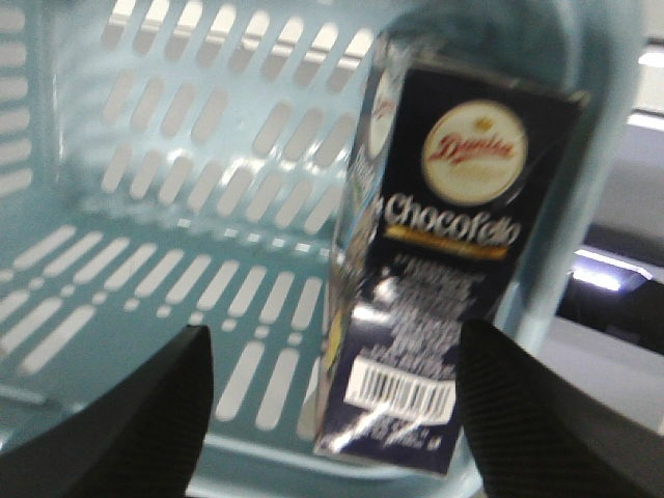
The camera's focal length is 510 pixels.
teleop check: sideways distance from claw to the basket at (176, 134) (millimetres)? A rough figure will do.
84 millimetres left
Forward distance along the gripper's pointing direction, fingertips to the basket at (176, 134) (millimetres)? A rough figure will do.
183 millimetres
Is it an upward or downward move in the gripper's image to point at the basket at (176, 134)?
up
